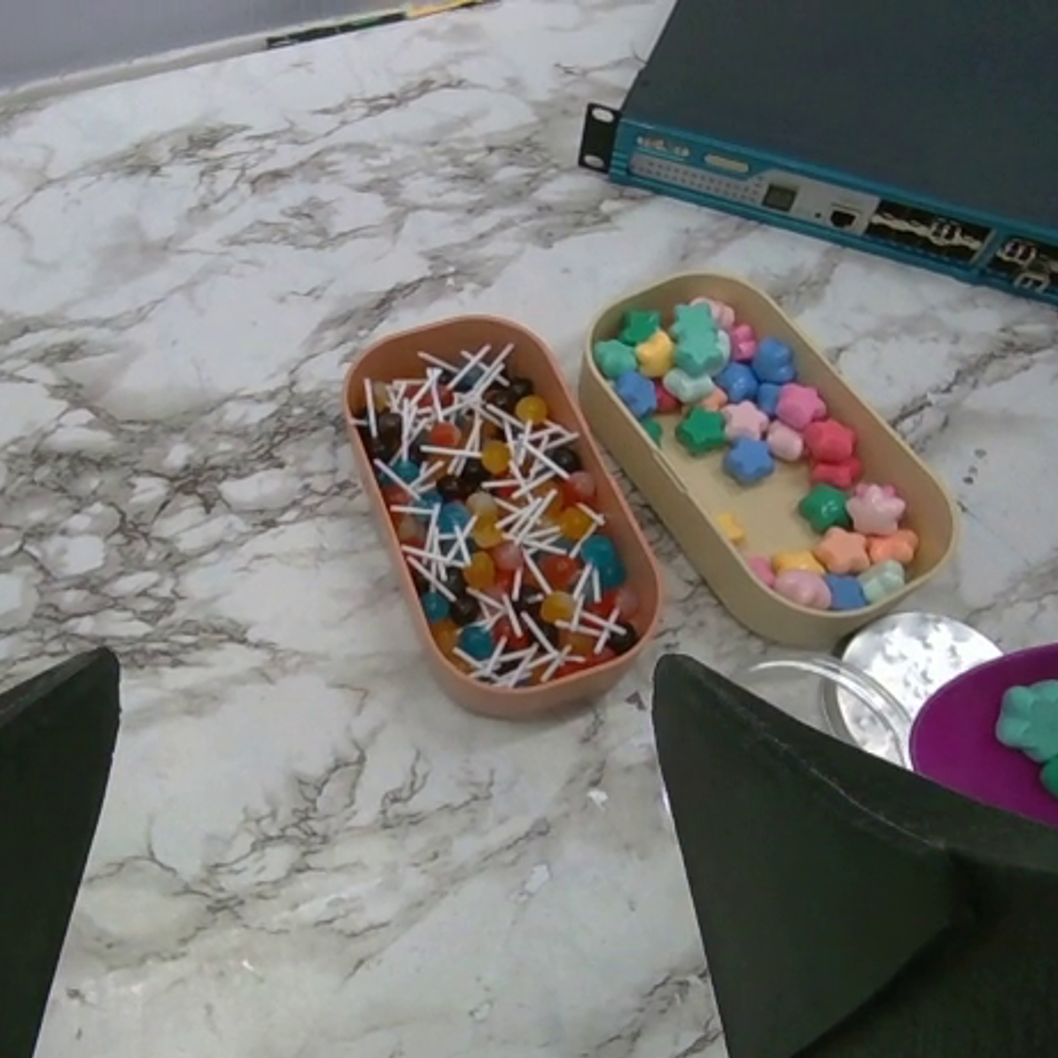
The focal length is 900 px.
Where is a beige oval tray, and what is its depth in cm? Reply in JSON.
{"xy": [685, 487], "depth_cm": 39.2}
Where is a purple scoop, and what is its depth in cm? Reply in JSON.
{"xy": [955, 751], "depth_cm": 27.1}
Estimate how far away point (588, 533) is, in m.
0.408
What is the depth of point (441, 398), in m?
0.436
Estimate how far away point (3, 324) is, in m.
0.497
